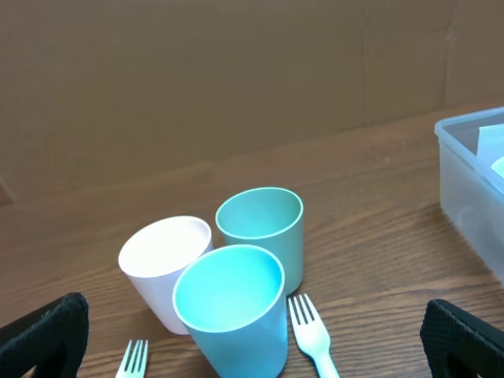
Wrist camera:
390 mm forward along the gripper axis — would that still leave it short of the cup @ [169, 243]? Reply YES or NO.
Answer:
NO
Check: the cup @ [169, 243] lies to the left of the end effector? Reply YES or NO.
Answer:
YES
